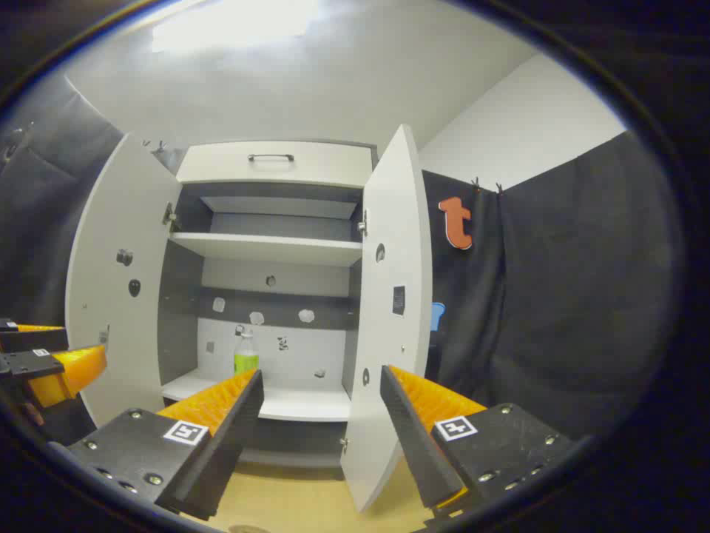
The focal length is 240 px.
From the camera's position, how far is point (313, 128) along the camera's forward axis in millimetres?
2013

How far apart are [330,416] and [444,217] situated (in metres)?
1.024

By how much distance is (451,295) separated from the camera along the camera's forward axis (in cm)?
101.0

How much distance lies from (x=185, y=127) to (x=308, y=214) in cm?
223.7

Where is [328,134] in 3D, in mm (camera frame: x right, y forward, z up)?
(-226, 2134, 1577)

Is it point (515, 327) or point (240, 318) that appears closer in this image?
point (240, 318)

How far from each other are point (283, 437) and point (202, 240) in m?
0.754

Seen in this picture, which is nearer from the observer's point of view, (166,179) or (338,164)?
(166,179)

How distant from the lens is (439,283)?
1002mm

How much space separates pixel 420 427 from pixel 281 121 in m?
2.550

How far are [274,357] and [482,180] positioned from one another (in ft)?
5.703

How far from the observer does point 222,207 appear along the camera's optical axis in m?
0.675

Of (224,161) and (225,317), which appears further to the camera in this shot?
(225,317)

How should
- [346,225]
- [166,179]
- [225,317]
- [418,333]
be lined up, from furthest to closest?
[346,225]
[225,317]
[166,179]
[418,333]

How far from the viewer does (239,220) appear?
0.742 meters

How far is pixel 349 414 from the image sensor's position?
1.580ft

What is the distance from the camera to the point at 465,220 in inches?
43.57

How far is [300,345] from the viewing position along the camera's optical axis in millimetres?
730

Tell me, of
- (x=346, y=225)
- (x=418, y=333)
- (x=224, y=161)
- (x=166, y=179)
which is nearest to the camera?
(x=418, y=333)

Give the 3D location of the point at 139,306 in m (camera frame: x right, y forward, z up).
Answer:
(-0.441, 0.334, -0.092)

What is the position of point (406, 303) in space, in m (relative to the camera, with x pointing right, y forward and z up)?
(0.068, 0.302, -0.054)

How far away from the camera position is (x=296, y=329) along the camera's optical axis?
2.422 ft

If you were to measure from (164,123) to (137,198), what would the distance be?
2.357m
